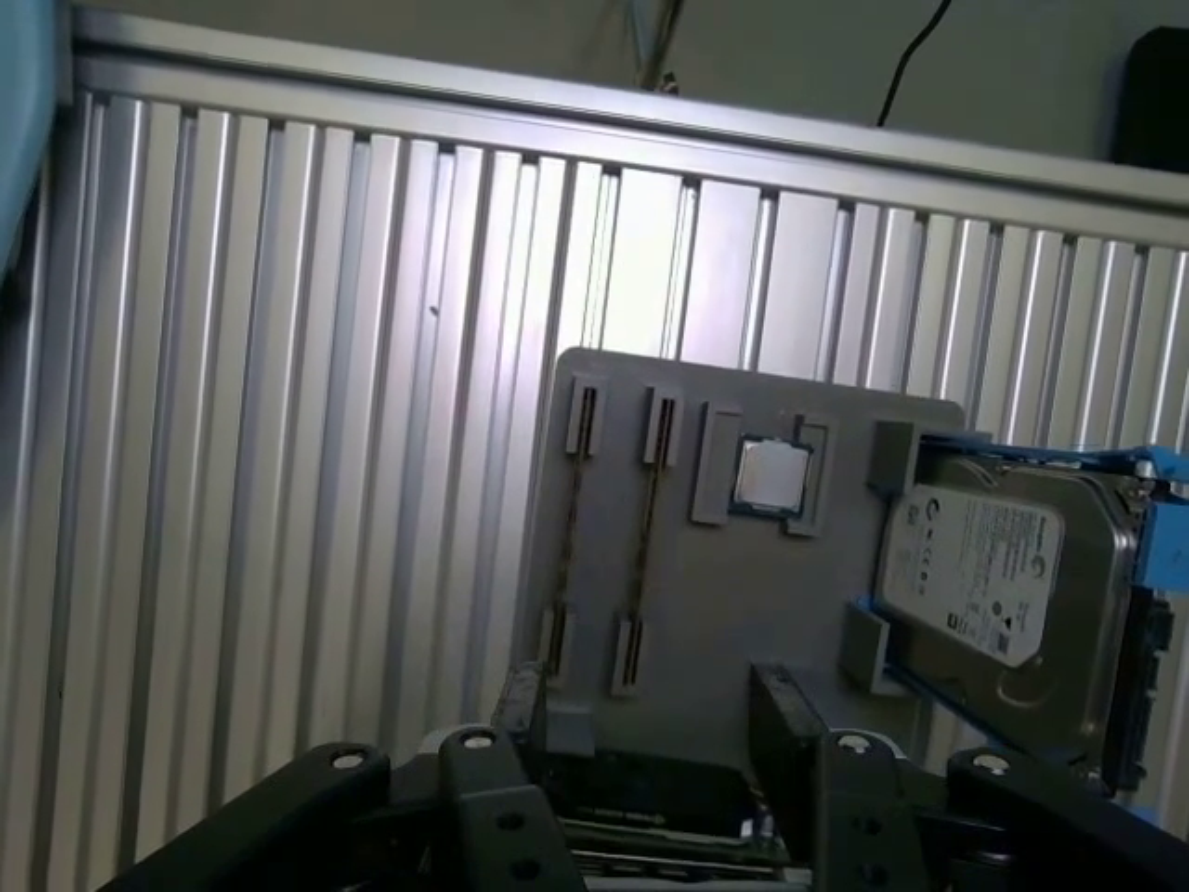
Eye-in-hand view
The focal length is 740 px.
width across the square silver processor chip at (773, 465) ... 3.3 centimeters
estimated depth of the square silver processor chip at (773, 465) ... 34.8 centimeters
